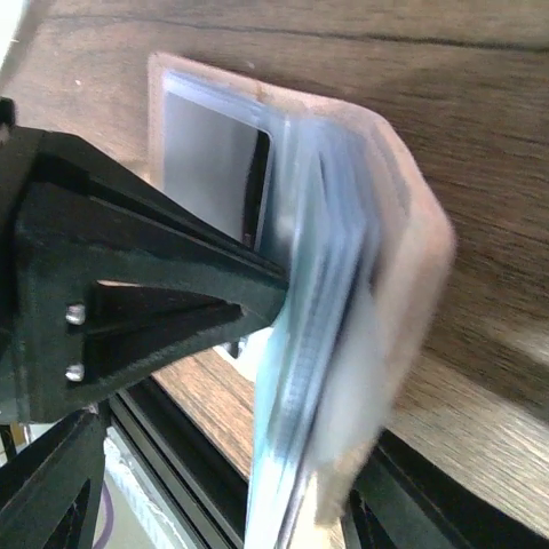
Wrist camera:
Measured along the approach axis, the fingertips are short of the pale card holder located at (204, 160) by 3 inches.
